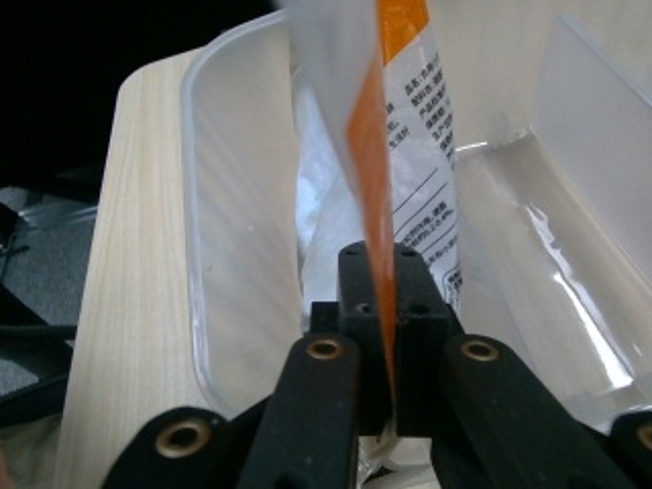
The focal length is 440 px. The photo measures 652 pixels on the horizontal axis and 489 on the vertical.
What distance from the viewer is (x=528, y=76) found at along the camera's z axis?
0.632 ft

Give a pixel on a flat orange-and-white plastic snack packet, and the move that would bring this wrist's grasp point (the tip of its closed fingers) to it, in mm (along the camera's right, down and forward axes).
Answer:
[410, 153], offset (12, -30, 4)

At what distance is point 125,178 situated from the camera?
26.9cm

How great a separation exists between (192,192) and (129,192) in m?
0.164

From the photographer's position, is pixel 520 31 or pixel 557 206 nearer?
pixel 520 31

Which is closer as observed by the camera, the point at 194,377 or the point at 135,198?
the point at 194,377

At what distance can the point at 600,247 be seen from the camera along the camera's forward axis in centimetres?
18.1

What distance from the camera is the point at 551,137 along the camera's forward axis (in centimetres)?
20.3

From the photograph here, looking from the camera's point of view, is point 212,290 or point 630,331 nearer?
point 212,290

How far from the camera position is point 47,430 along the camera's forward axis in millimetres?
308

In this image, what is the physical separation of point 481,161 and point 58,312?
1.163 metres

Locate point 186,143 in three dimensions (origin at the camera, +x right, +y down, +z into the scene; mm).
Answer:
(-41, -30, 132)

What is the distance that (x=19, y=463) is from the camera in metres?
0.288

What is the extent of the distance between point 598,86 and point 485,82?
0.149 feet

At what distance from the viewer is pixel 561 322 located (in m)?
0.170

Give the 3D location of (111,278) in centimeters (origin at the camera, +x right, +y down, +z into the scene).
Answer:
(-11.3, 1.8, 23.3)

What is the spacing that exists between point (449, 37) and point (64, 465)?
0.770 feet

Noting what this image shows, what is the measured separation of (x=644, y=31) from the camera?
18.3cm
